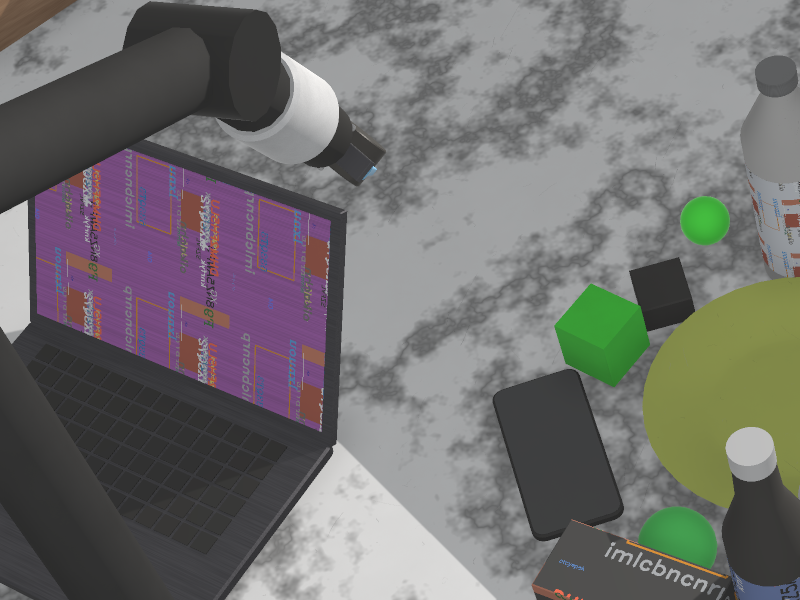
Question: is the phone at [557, 454] more distant from the lens than the bottle at [761, 521]
A. No B. Yes
Answer: B

Question: Give me the range from the camera to the ball at [705, 220].
A. 2.64 metres B. 1.82 metres
Answer: B

Question: Depth estimate for the cube at [602, 335], please.
A. 1.02 metres B. 3.01 metres C. 1.75 metres
Answer: C

Question: Distance from the phone at [557, 454] to pixel [402, 22]?
A. 1.16 metres B. 2.52 metres C. 0.25 metres D. 0.54 metres
Answer: D

Question: Estimate how far from the lens pixel [243, 176] is.
A. 1.76 metres B. 1.08 metres C. 0.67 metres D. 0.41 metres
Answer: A

Question: Pixel [402, 22] farther than pixel [216, 37] by?
A. 2.20 metres B. 1.09 metres C. 1.55 metres D. 0.77 metres
Answer: D

